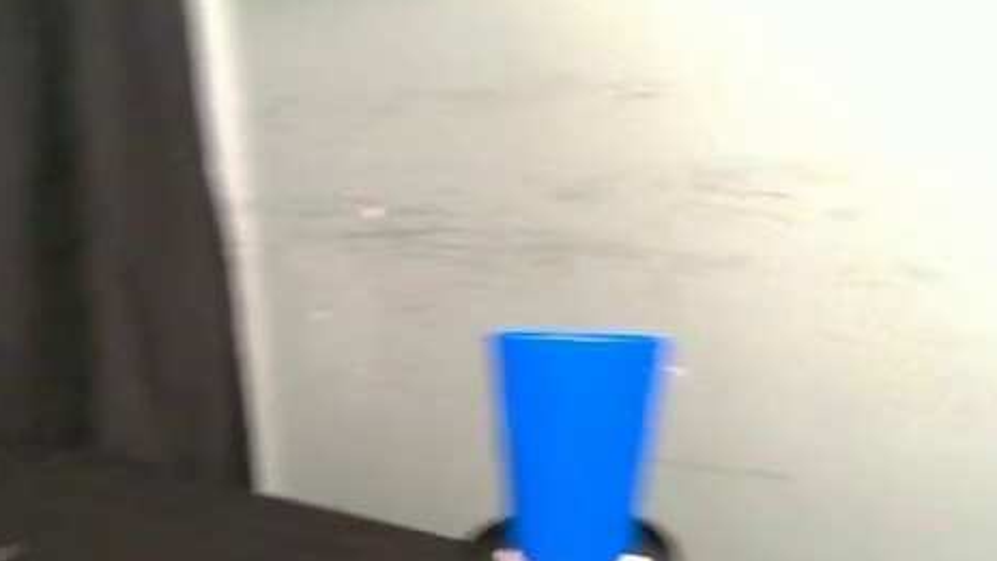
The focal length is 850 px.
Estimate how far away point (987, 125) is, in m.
0.581
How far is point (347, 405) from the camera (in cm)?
96.5
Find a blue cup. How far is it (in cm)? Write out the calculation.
Position in the image: (579, 392)
Opposite edges: (501, 452), (647, 452)
Size in the image = 647 - 501 = 146 px
Real size ~ 5.1 cm
Distance = focal length * real size / size in the image = 850 * 5.1 / 146 = 29.7 cm
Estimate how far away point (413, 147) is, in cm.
82.6
